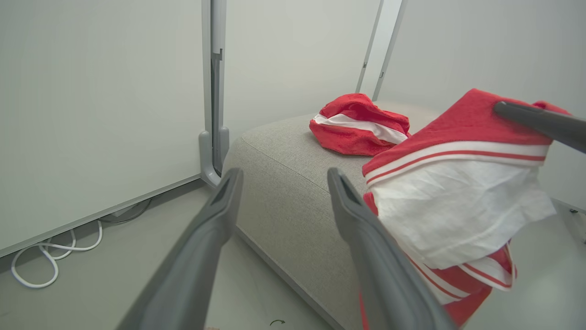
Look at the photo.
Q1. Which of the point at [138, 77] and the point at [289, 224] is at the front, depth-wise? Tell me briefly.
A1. It looks like the point at [289, 224] is nearer.

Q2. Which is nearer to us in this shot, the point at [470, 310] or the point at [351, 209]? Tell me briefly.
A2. It looks like the point at [351, 209] is nearer.

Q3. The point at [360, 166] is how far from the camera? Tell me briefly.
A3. Looks like 16.6 in.

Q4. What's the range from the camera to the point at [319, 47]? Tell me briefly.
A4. Estimated at 40.0 in.

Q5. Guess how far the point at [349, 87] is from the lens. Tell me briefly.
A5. I'd estimate 55.3 in.

